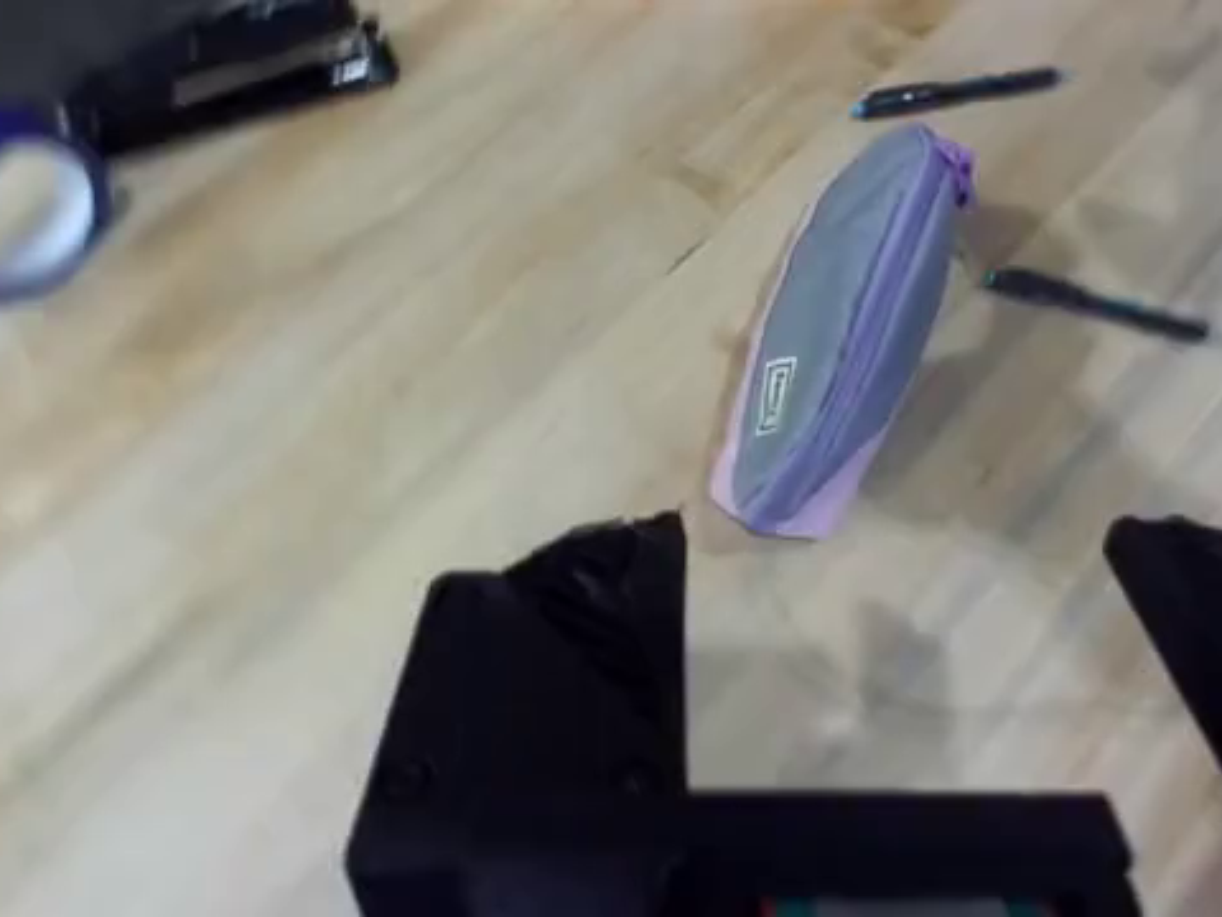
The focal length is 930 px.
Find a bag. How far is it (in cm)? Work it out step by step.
Location: (856, 301)
Endpoints: (759, 533), (928, 131)
Apparent size = sqrt((928 - 759)^2 + (533 - 131)^2) = 436 px
True size: about 21.8 cm
Distance = focal length * true size / apparent size = 930 * 21.8 / 436 = 46.5 cm
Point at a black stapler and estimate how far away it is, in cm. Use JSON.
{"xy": [273, 54], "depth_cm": 51.4}
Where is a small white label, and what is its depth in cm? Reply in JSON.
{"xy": [782, 368], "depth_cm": 46.0}
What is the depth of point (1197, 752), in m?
0.477
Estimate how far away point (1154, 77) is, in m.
0.593
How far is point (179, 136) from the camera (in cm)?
52.9
